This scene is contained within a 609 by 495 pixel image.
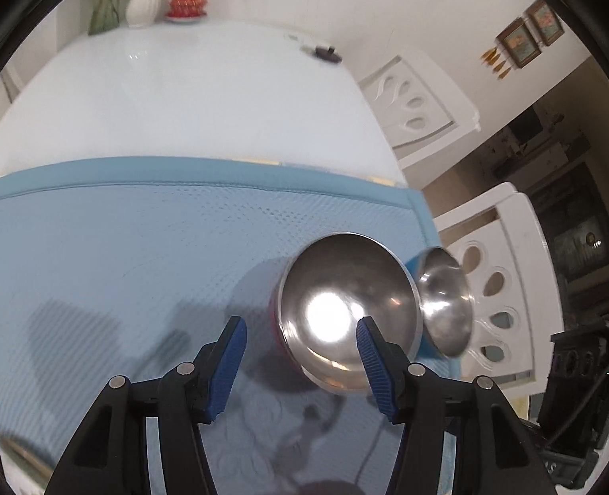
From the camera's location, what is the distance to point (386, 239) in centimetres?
28.2

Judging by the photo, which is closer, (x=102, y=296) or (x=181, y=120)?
(x=102, y=296)

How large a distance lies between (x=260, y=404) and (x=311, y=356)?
0.063 m

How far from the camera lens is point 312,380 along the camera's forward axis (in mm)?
132

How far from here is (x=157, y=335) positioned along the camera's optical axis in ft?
0.493

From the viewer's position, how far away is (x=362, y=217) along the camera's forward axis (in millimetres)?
278

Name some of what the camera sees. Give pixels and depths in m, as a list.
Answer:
- white table (182, 92): 0.262 m
- red-sided bowl (348, 304): 0.191 m

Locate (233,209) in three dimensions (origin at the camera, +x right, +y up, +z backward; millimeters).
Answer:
(-65, 35, -216)

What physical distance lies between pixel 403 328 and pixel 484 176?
176.90 inches

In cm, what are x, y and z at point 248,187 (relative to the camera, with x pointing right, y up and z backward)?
(-5.4, 5.9, -22.9)

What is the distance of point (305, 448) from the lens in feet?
0.520

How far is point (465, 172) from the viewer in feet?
9.223

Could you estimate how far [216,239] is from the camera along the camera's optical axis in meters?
0.199

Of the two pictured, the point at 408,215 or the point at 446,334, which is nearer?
the point at 446,334

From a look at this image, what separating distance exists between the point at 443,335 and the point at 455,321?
0.026m

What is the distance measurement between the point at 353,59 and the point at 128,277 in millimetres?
836

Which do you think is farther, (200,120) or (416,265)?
(200,120)

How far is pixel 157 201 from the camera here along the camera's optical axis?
18.6 cm
